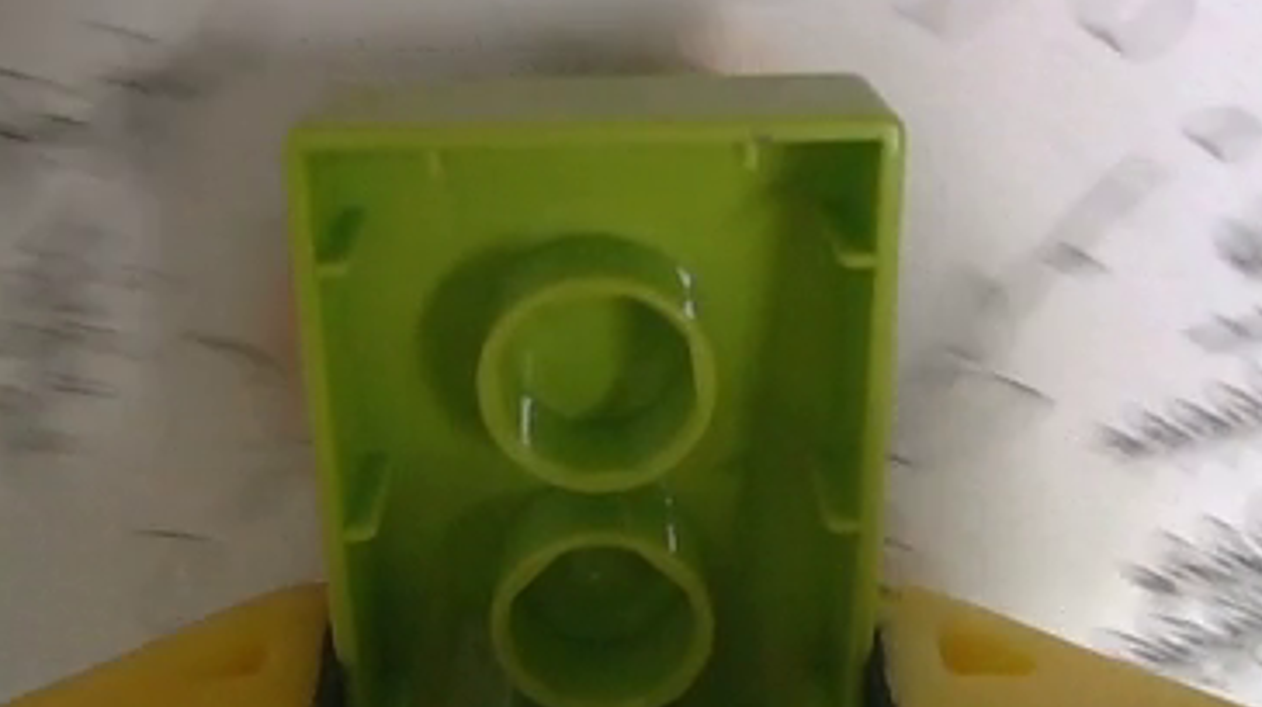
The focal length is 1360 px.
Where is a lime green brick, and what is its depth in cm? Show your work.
Pixel: (601, 299)
Edges: (327, 535), (878, 535)
Apparent span = 878 - 327 = 551 px
Physical span ≈ 3.2 cm
Distance = focal length · physical span / apparent span = 1360 · 3.2 / 551 = 7.9 cm
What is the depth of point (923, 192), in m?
0.094
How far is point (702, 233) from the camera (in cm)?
8.1
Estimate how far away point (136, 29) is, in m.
0.091
